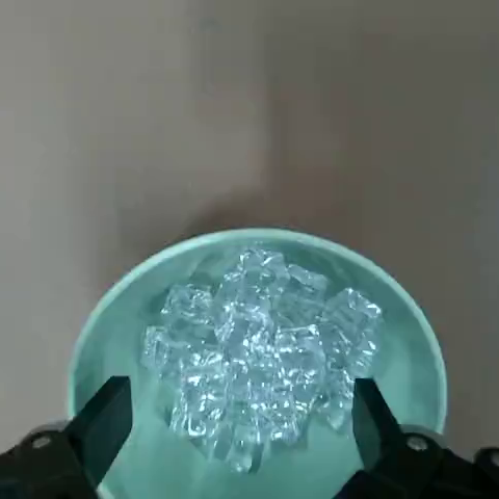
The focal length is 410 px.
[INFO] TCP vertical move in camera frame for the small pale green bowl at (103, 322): up
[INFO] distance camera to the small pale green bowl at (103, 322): 13.9 cm
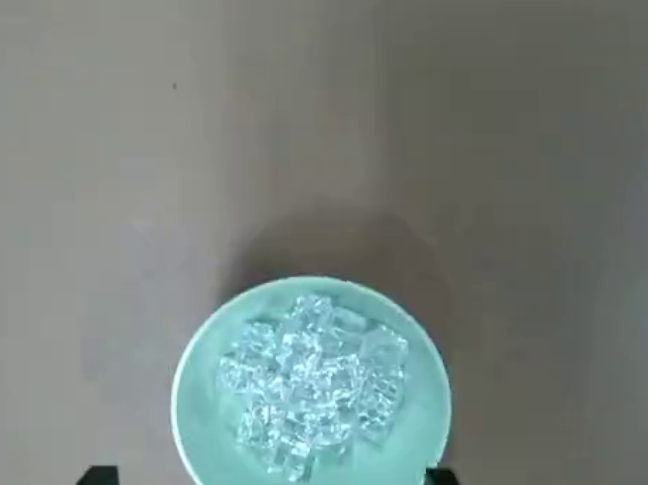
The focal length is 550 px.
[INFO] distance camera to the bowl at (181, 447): 26.8 cm
